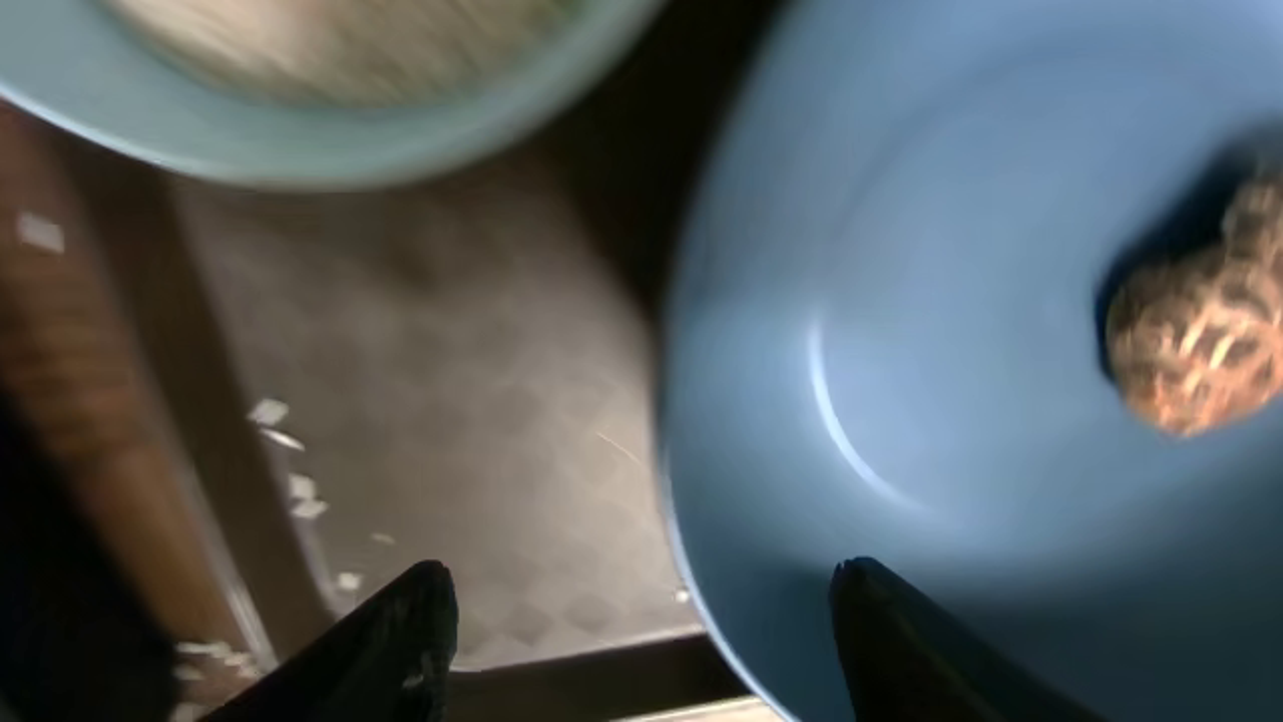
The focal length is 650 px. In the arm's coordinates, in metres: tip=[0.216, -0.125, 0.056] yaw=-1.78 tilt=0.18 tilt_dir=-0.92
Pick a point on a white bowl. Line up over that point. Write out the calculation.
White bowl: at (87, 79)
Going straight down, the gripper lands at: (611, 420)
Gap right in the picture ≈ -0.081 m
Gap up in the picture ≈ 0.071 m
Picture right, in the arm's axes = (cos(yaw), sin(yaw)) = (cos(-1.78), sin(-1.78)) = (-0.208, -0.978)
Picture up, in the arm's axes = (-sin(yaw), cos(yaw)) = (0.978, -0.208)
Move = gap right * picture right + gap up * picture up = -0.081 * (-0.208, -0.978) + 0.071 * (0.978, -0.208) = (0.086, 0.064) m
Target = tip + move = (0.216, -0.125) + (0.086, 0.064) = (0.302, -0.061) m
Distance to move = sqrt(0.086^2 + 0.064^2) = 0.107 m
Lined up already (within 0.02 m)? 0.107 >= 0.02, so no
